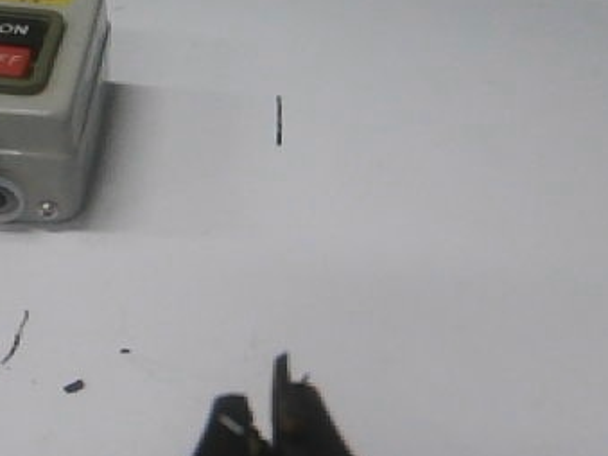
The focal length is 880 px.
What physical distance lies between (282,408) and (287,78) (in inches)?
12.54

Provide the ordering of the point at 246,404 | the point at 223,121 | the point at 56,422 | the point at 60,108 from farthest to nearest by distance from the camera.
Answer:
the point at 223,121, the point at 60,108, the point at 56,422, the point at 246,404

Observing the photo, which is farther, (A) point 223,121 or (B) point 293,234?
(A) point 223,121

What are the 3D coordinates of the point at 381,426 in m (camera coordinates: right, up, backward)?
(0.023, -0.060, -0.272)

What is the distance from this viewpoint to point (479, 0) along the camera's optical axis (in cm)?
49.3

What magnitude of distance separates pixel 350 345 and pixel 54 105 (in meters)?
0.127

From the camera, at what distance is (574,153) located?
1.289 ft

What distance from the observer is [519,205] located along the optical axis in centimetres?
36.1

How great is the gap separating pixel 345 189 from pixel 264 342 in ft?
0.292

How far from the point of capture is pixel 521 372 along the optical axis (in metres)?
0.294

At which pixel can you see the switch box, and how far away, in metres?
(9,97), 0.289 metres

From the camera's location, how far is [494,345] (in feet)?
0.990

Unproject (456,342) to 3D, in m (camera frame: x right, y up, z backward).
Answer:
(0.051, -0.038, -0.301)

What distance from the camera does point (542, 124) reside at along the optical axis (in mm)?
407

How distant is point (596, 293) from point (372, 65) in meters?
0.162

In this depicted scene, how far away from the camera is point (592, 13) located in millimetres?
496

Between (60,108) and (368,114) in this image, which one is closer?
(60,108)

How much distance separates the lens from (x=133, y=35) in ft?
1.399
